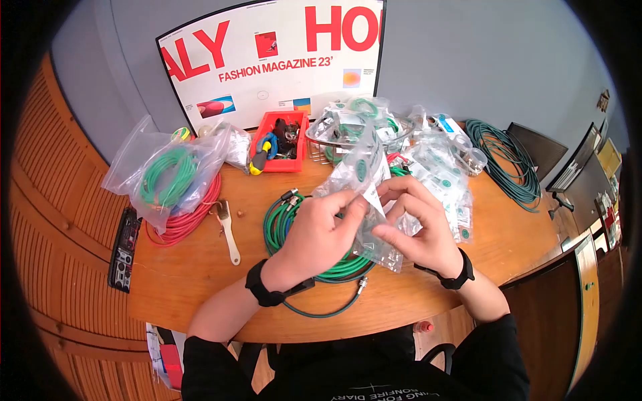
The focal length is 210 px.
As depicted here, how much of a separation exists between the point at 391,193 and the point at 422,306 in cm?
25.6

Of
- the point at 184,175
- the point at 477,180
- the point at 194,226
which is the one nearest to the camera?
the point at 184,175

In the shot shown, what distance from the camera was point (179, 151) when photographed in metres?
0.405

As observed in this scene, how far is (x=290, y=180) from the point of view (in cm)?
49.2

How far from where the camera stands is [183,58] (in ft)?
1.171

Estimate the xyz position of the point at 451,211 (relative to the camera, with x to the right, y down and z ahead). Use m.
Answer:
(0.305, 0.027, 0.413)

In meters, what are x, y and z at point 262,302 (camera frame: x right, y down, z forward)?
(-0.073, 0.125, 0.222)

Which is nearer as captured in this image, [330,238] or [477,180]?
[330,238]

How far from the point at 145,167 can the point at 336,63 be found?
0.584 metres

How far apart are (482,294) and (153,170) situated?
0.734 meters

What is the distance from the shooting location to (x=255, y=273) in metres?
0.227

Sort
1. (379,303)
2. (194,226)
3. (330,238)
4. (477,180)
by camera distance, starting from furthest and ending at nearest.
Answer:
(477,180), (194,226), (379,303), (330,238)

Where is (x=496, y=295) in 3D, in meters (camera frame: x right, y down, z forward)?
(0.311, 0.169, 0.233)

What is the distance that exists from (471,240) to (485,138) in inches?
19.22

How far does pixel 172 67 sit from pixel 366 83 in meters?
0.566

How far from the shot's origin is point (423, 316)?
321 mm

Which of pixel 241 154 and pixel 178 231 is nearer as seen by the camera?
pixel 178 231

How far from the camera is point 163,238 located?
382mm

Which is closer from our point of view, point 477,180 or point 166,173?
point 166,173

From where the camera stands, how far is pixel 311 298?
341mm

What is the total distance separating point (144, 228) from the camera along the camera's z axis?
0.424 meters

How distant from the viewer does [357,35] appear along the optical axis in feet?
1.279

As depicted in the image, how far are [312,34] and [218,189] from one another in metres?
0.452
